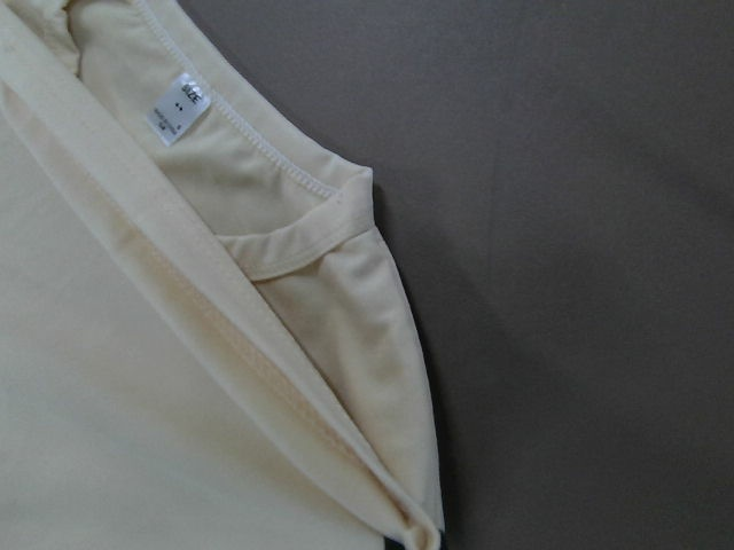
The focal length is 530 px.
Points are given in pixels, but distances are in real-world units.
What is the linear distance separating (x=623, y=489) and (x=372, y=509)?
0.079m

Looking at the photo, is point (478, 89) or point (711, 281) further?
point (478, 89)

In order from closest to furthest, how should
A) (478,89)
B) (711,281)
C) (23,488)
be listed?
(711,281) < (478,89) < (23,488)

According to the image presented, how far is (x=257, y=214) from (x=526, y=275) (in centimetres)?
10.2

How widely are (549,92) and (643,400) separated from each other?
0.103 metres

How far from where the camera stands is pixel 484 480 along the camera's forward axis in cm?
17.8

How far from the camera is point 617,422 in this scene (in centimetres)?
16.6

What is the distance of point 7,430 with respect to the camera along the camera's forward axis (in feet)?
0.777

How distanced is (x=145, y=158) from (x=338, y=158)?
3.32 inches

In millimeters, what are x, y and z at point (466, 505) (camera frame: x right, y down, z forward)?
(33, 79, 179)

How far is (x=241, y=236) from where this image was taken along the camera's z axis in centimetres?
20.6

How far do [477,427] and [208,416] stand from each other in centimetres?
10.2

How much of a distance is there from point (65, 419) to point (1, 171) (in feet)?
0.396

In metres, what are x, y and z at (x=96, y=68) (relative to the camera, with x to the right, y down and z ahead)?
(-0.120, -0.090, 0.233)

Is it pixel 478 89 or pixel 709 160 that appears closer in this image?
pixel 709 160

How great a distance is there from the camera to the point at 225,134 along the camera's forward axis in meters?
0.210

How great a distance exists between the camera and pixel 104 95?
9.09 inches

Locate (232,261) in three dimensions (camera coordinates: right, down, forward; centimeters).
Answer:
(-5.2, -0.4, 20.2)

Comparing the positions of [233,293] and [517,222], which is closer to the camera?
[517,222]

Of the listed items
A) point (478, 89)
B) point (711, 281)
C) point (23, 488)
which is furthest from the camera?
point (23, 488)

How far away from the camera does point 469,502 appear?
0.179m

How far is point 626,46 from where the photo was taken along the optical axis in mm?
170

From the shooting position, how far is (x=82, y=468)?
22.1 cm
